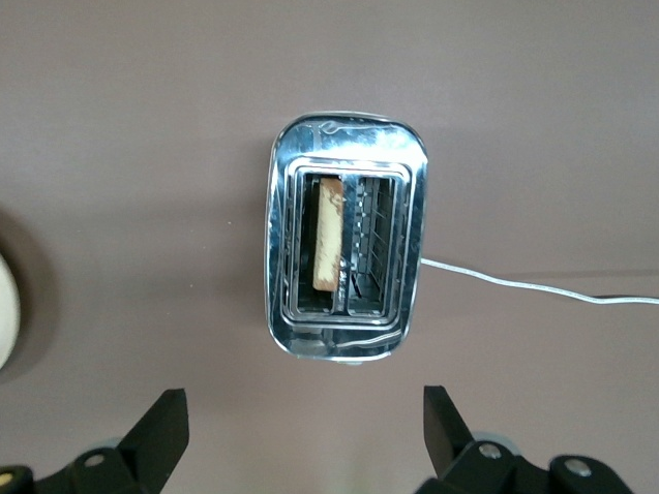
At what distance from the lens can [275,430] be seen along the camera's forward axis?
0.634 m

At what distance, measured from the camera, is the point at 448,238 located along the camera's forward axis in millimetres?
576

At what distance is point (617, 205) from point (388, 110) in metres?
0.364

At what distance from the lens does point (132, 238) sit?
1.831 ft

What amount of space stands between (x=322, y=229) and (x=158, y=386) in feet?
1.337

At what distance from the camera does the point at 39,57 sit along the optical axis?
0.504 metres

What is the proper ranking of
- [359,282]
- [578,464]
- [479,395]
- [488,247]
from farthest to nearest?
[479,395]
[488,247]
[359,282]
[578,464]

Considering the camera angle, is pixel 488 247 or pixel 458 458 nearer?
pixel 458 458

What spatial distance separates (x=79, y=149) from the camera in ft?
1.737

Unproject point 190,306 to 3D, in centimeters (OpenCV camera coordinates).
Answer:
(-20.2, 8.7, 58.3)

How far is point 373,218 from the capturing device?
1.530 ft

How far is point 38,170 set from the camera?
0.532 metres

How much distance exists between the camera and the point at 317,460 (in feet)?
2.129

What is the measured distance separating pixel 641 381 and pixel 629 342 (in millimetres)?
77

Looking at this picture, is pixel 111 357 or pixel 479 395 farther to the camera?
pixel 479 395

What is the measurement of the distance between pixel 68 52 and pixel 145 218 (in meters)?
0.225

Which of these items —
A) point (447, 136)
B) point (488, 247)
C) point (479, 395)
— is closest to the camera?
point (447, 136)

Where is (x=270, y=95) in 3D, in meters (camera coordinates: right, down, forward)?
(-0.077, -0.199, 0.525)

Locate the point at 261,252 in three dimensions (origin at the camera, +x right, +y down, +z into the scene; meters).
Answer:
(-0.097, 0.008, 0.570)

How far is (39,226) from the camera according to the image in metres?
0.549

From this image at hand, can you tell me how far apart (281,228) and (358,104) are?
240mm

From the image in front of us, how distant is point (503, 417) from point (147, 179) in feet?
2.146

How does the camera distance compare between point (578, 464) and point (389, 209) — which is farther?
point (389, 209)
